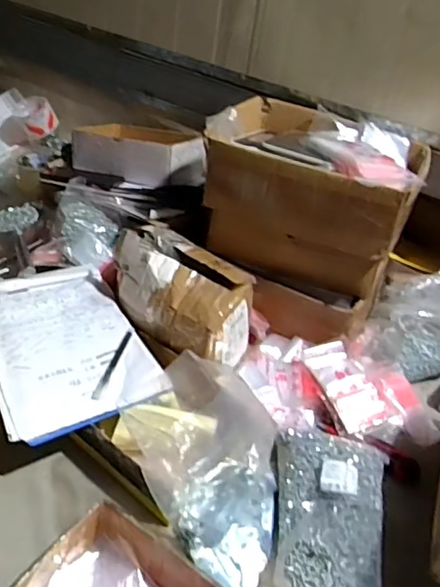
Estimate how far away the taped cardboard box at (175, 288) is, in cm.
87.7
